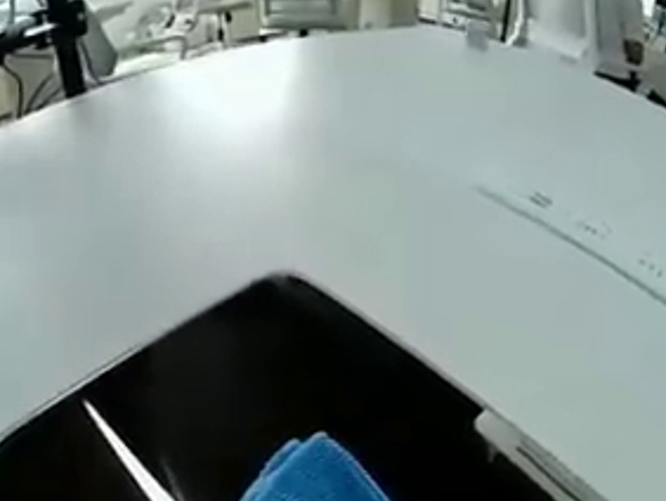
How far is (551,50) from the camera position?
1810 mm

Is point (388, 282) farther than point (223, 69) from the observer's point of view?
No

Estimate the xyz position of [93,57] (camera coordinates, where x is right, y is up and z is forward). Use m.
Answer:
(-0.802, 0.740, 1.549)

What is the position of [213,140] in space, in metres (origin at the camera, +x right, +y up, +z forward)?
(-0.091, 0.091, 0.386)

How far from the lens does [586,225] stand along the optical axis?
30.8 cm

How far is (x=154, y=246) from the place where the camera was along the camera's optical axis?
0.26 metres

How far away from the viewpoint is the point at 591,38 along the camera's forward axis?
1.60 meters

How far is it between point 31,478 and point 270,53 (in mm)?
628

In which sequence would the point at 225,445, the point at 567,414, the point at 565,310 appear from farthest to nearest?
the point at 565,310 → the point at 567,414 → the point at 225,445

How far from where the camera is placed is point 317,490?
0.12 metres

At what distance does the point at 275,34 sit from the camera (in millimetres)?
3678

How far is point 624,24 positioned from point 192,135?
2021mm

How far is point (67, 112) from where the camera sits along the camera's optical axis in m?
0.49

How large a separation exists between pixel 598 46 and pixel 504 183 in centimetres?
177.9

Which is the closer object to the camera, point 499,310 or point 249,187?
point 499,310

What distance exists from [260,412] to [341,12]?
3.46 metres

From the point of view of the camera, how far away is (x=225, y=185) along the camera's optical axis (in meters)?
0.32

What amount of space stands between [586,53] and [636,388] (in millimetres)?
1872

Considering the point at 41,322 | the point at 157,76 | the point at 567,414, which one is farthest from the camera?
the point at 157,76

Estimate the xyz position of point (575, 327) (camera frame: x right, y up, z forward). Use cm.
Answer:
(12.0, -3.1, 22.4)

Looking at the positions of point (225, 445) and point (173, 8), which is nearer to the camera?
point (225, 445)

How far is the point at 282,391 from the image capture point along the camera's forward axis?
0.18 m

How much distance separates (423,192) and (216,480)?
229 mm
